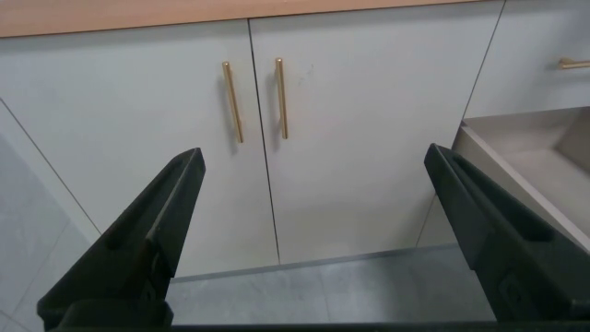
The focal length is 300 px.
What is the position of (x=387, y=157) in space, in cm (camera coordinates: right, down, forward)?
(20.4, -2.2, 64.3)

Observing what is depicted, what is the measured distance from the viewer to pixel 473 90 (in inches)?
22.36

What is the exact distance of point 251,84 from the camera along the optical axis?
1.610 feet

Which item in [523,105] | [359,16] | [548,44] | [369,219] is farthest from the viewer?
[369,219]

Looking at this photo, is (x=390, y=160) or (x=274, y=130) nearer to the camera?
(x=274, y=130)

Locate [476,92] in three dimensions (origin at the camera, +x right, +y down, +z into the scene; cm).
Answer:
(34.9, -14.1, 57.2)

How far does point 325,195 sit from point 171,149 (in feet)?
1.120

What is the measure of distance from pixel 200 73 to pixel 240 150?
0.161 m

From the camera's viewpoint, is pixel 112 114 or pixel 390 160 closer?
pixel 112 114

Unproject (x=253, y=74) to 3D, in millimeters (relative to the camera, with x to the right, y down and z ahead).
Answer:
(-58, -147, 481)

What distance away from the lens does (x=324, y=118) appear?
556 mm

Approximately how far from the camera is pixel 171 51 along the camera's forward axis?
439 millimetres

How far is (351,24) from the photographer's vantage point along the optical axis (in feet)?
1.488

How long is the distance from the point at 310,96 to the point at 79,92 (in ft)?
1.161

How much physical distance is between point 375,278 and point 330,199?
38.8cm

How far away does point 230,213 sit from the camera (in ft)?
2.237

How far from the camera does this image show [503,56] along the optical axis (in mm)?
531

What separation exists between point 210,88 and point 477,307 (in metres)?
0.918

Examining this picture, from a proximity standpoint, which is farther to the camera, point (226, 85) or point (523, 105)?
point (523, 105)

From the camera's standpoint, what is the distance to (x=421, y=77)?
0.530 m

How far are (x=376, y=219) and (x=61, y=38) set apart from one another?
0.711m

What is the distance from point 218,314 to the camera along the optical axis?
0.864m

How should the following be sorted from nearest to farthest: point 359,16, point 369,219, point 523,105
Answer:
point 359,16 → point 523,105 → point 369,219
